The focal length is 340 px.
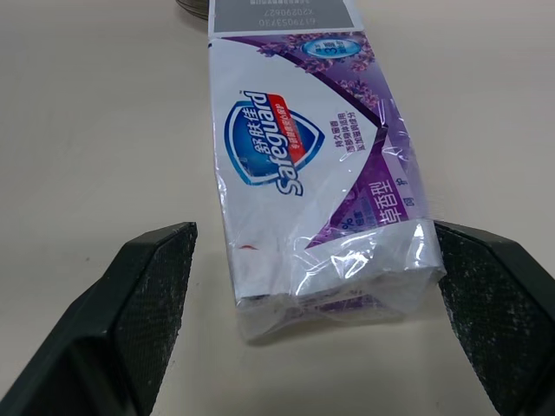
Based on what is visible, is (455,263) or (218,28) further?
(218,28)

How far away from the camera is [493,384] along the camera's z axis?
70 millimetres

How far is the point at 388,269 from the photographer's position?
8.6 centimetres

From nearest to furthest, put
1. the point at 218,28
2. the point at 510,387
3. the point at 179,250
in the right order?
1. the point at 510,387
2. the point at 179,250
3. the point at 218,28

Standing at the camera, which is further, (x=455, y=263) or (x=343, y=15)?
(x=343, y=15)

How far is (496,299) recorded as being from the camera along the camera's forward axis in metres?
0.069

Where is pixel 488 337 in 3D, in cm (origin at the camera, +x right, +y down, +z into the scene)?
(4.5, 2.7, 7.2)

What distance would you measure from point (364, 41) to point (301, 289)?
0.334 ft

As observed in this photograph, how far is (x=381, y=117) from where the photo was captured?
110 mm

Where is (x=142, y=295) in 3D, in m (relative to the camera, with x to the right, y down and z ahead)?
(-0.026, 0.017, 0.065)

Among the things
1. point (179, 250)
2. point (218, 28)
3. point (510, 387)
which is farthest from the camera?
point (218, 28)

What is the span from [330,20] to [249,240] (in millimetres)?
103

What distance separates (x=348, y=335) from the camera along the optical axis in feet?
0.357

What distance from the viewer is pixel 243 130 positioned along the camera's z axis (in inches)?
4.23

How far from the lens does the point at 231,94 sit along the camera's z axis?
0.115m

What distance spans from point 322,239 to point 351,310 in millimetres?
26

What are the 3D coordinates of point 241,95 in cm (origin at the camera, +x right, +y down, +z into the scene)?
(-1.3, -3.8, 11.5)

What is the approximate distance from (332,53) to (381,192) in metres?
0.063

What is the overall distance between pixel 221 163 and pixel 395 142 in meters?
0.054

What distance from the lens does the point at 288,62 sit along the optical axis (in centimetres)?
12.4

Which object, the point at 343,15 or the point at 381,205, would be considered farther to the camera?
the point at 343,15

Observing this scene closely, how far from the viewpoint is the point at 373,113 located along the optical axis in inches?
4.37
